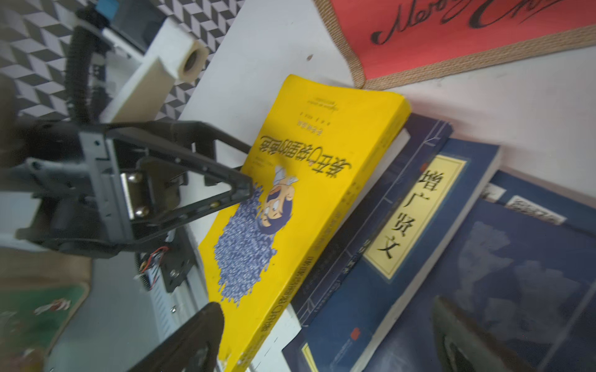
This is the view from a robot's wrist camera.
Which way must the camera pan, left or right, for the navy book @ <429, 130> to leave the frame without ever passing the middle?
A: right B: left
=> B
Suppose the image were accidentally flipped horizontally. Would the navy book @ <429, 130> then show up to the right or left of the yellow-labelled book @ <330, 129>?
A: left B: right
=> A
